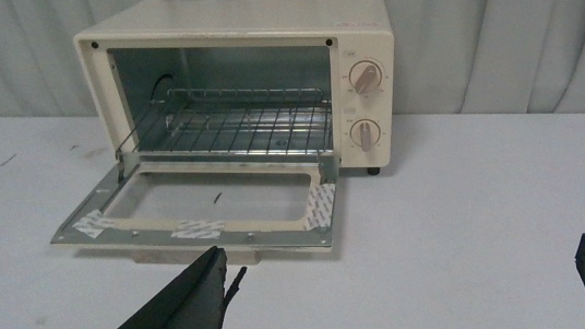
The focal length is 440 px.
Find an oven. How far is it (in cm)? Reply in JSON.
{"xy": [236, 103], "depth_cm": 69.1}
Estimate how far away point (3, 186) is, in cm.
58.7
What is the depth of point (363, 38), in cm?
47.2
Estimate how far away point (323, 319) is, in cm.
39.3
